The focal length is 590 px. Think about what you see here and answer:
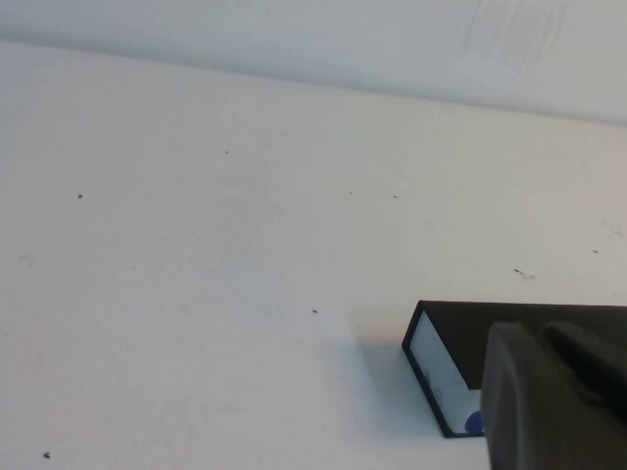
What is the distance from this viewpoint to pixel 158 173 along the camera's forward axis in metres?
0.44

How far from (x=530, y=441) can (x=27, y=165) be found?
42.3 cm

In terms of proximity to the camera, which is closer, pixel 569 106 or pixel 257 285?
pixel 257 285

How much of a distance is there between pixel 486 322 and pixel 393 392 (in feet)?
0.20

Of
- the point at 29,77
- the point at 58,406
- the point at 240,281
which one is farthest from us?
the point at 29,77

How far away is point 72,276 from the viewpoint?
335 millimetres

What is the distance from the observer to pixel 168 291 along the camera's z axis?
0.34m

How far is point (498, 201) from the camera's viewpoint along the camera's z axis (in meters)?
0.50

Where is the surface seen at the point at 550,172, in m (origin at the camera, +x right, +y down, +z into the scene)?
(0.226, -0.066, 0.561)

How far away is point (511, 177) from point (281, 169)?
214 millimetres

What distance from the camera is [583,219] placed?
19.36 inches

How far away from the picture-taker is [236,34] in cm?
60.4

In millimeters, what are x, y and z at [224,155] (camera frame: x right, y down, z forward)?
(-69, -72, 484)

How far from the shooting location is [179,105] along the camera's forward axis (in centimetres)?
55.0

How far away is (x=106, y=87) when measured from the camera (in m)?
0.56

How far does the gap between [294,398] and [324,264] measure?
114 mm

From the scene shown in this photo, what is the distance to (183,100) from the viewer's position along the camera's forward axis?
56.0 centimetres

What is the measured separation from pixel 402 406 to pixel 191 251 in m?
0.16

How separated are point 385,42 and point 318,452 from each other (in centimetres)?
48.2

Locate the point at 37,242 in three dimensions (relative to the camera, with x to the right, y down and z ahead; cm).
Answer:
(-16.1, 0.0, 35.2)

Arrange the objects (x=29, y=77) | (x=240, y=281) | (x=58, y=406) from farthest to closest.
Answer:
(x=29, y=77), (x=240, y=281), (x=58, y=406)

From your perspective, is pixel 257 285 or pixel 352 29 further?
pixel 352 29

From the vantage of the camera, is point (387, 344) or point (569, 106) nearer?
point (387, 344)
